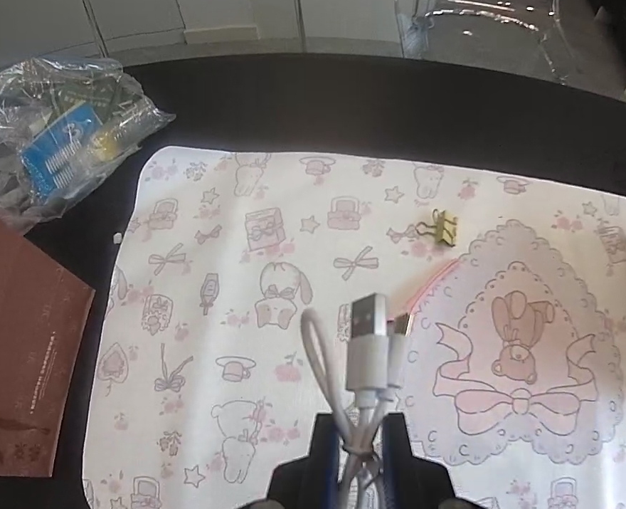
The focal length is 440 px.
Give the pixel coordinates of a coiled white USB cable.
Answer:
[360, 381]

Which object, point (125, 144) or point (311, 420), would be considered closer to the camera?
point (311, 420)

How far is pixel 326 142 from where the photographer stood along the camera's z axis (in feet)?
1.51

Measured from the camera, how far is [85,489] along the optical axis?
329 millimetres

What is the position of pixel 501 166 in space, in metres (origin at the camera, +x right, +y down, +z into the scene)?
(0.201, -0.100, 0.436)

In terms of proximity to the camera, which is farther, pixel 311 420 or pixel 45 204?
pixel 45 204

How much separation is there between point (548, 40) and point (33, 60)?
118.9 cm

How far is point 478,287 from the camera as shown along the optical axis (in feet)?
1.25

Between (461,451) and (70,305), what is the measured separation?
1.240 ft

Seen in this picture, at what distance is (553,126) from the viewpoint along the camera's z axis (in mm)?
459

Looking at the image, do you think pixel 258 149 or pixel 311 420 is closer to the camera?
pixel 311 420

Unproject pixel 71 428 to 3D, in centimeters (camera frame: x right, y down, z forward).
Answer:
(-24.1, 15.9, 35.5)

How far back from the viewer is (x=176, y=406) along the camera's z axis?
356 millimetres

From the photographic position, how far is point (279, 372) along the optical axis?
1.186 feet

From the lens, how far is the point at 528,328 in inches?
14.15

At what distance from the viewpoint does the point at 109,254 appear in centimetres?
42.6

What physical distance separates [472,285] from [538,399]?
121mm

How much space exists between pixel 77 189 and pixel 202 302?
206 mm
